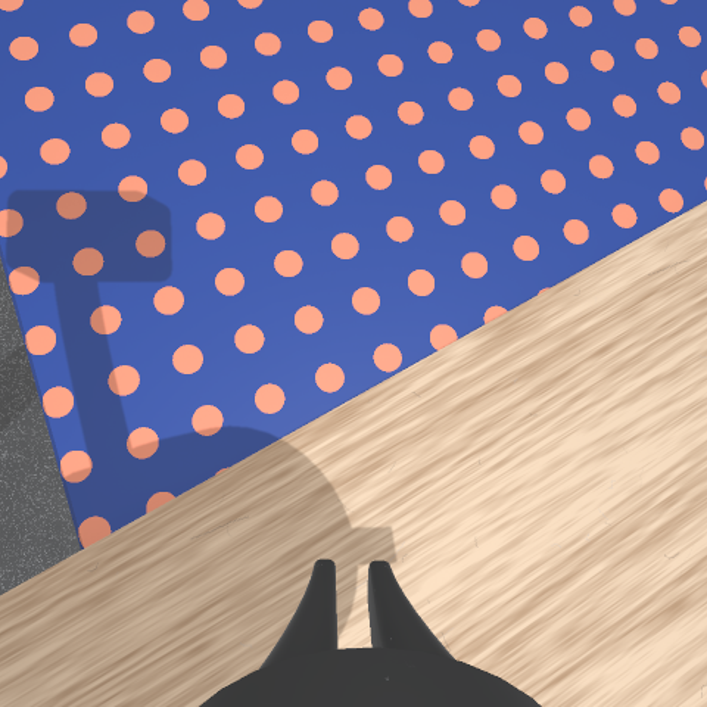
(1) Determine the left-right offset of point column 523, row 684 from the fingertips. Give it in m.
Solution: right by 0.065 metres
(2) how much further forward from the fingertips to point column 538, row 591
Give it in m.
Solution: roughly 0.028 metres
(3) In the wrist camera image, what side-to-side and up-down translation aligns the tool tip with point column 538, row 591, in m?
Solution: right by 0.073 metres, then down by 0.027 metres
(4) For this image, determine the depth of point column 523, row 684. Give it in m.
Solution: roughly 0.182 metres
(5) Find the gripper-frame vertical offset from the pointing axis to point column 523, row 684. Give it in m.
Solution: down by 0.056 metres
